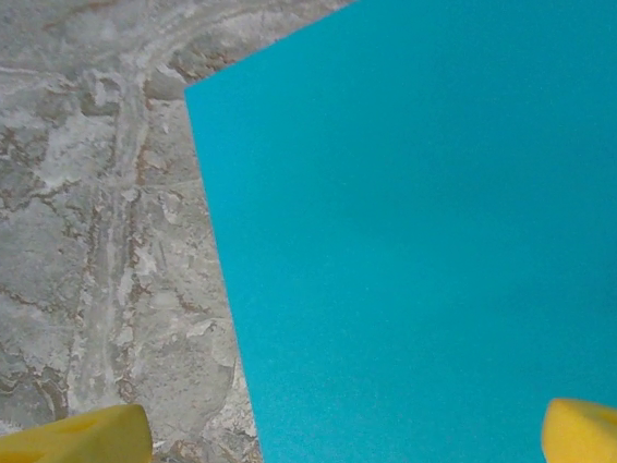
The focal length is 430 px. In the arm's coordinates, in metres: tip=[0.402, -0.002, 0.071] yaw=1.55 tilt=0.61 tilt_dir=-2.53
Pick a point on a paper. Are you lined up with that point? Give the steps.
Paper: at (450, 251)
Going straight down, the gripper lands at: (404, 374)
Offset right in the picture ≈ 0.015 m
Offset up in the picture ≈ 0.039 m
Picture right, in the arm's axes = (cos(yaw), sin(yaw)) = (cos(1.55), sin(1.55)) = (0.021, 1.000)
Picture up, in the arm's axes = (-sin(yaw), cos(yaw)) = (-1.000, 0.021)
Move = offset right · picture right + offset up · picture up = 0.015 · (0.021, 1.000) + 0.039 · (-1.000, 0.021) = (-0.039, 0.016) m
Target = tip + move = (0.402, -0.002) + (-0.039, 0.016) = (0.363, 0.014) m
Distance to move = √((-0.039)² + 0.016²) = 0.042 m
Lined up (within 0.02 m)? 0.042 ≥ 0.02, so no
